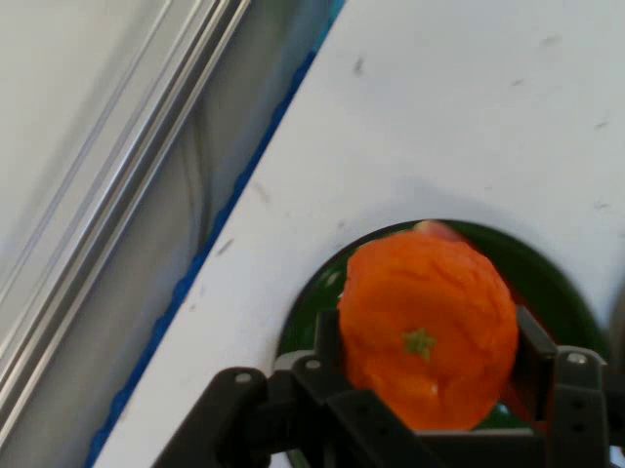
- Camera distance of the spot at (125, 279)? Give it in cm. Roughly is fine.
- 66 cm.
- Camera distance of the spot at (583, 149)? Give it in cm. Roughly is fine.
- 43 cm.
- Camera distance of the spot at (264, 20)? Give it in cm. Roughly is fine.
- 63 cm.
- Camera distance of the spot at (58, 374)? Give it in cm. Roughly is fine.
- 60 cm.
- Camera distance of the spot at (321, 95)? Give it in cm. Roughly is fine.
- 50 cm.
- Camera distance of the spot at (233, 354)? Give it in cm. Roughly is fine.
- 47 cm.
